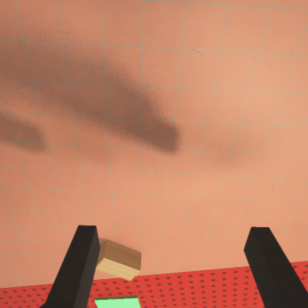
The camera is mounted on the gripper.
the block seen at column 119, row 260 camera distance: 21.5 centimetres
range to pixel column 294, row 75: 14.2 centimetres
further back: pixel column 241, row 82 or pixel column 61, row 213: pixel column 61, row 213
